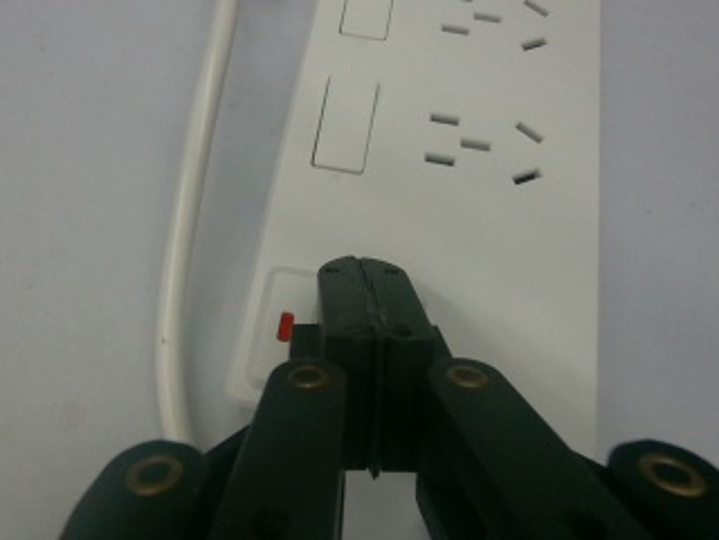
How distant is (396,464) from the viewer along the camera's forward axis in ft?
0.26

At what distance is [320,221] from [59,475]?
0.311ft

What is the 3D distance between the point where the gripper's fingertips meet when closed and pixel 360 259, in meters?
0.01

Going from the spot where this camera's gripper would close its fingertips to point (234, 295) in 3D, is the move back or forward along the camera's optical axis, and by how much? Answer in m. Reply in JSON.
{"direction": "forward", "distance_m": 0.026}

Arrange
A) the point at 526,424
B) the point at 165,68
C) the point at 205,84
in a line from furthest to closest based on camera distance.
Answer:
1. the point at 165,68
2. the point at 205,84
3. the point at 526,424

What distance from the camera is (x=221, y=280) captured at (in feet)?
0.46

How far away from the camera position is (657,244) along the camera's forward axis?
0.16m

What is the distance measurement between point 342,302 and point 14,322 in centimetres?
10.5

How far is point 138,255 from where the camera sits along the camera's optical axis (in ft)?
0.46

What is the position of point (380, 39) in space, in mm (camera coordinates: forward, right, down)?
(140, 6, -66)

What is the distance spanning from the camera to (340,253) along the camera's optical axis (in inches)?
4.69

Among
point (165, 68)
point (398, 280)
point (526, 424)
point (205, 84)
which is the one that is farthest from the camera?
point (165, 68)

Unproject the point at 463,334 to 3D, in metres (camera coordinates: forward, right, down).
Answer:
(0.117, 0.024, 0.015)

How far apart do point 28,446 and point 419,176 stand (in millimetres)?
125

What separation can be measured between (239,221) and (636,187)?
4.94 inches

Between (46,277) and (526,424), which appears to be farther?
(46,277)

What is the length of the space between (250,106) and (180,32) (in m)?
0.04

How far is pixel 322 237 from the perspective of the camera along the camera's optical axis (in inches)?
4.72

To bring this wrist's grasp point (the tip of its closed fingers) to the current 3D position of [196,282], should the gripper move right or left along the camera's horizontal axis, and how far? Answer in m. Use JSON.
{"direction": "left", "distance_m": 0.046}

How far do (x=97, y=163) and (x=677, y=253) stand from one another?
0.595 ft

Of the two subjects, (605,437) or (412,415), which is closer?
(412,415)

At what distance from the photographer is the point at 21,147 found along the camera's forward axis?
0.478 ft

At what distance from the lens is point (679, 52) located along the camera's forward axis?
181mm

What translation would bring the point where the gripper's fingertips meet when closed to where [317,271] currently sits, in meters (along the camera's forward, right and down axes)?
(0.003, -0.008, -0.008)

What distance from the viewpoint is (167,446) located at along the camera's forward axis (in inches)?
2.36

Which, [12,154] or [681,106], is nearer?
[12,154]

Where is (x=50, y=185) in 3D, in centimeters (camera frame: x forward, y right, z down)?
(14.3, -9.6, -2.6)
